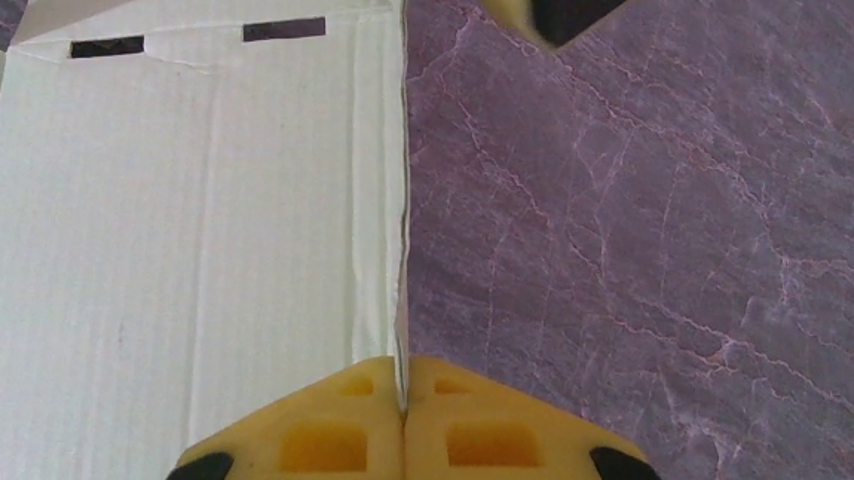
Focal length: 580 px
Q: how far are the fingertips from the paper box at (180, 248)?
6.4 centimetres, roughly.
